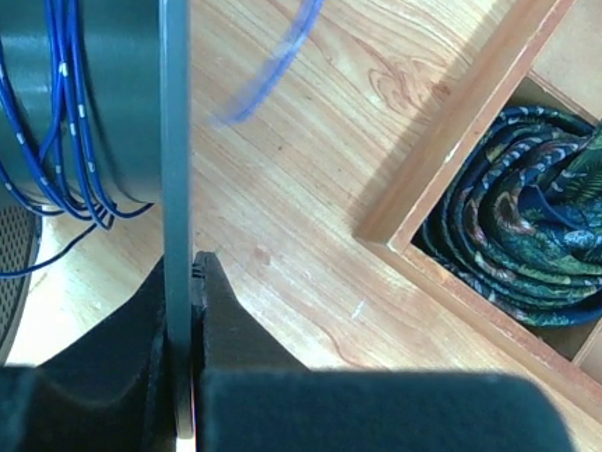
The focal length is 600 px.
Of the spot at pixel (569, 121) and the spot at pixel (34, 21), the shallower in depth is the spot at pixel (34, 21).
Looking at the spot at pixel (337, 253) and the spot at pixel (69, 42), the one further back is the spot at pixel (337, 253).
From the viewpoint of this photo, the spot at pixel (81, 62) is 12.6cm away.
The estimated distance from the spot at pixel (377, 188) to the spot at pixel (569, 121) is 8.2cm.
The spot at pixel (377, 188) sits 28.5cm from the camera.
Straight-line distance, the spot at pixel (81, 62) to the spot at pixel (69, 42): 0.5cm.
